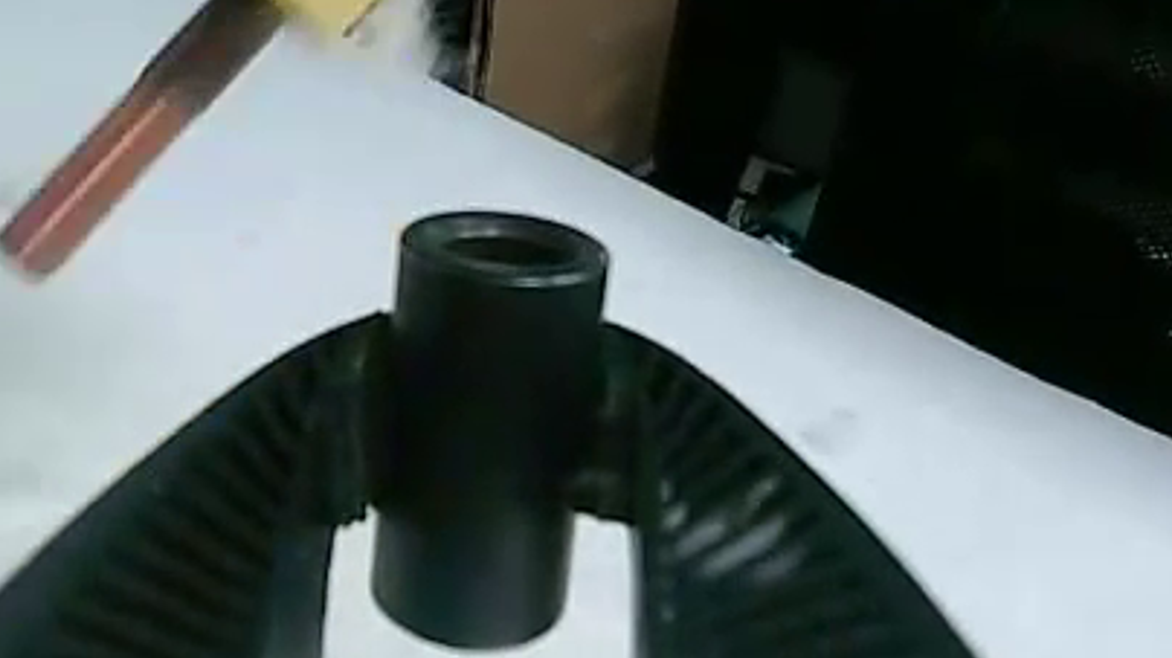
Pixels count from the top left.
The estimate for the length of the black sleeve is 4 centimetres.
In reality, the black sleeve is 2 centimetres wide.
